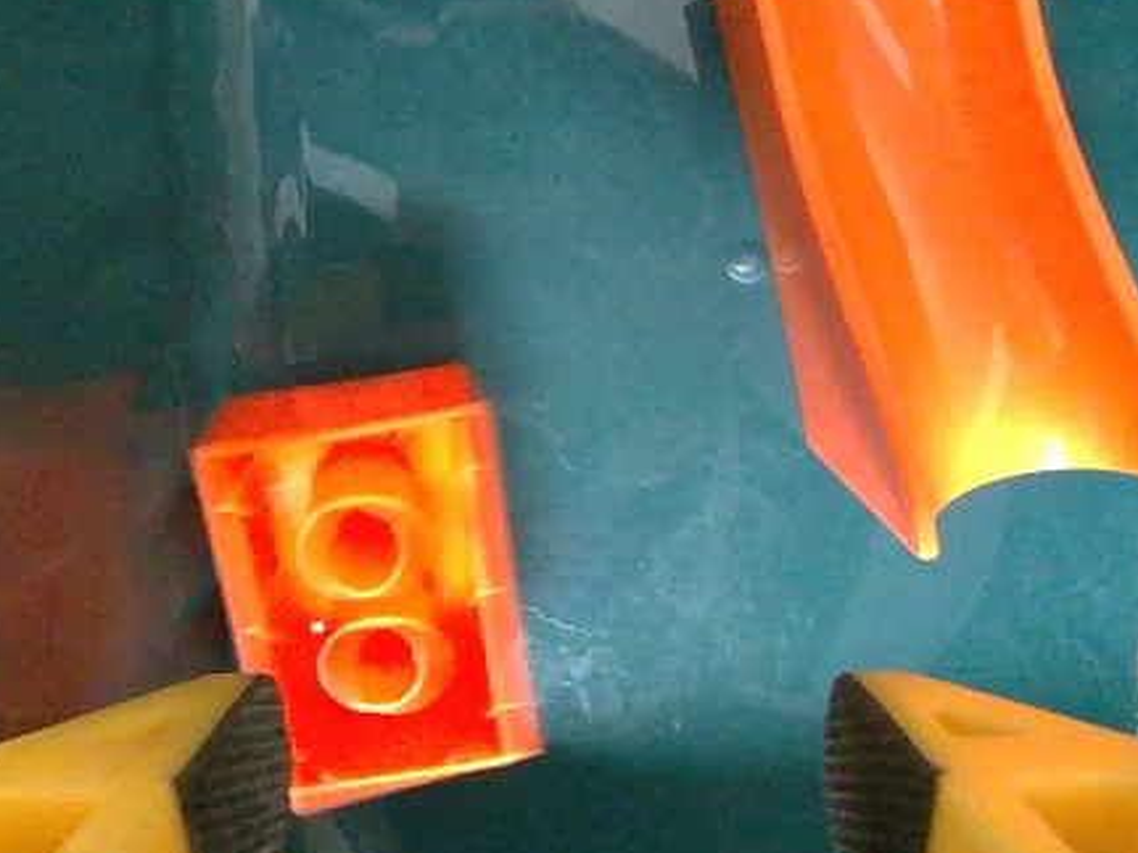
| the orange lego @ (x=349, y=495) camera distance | 12.0 centimeters |
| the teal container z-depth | 12.8 centimeters |
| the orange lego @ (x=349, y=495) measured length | 5.1 centimeters |
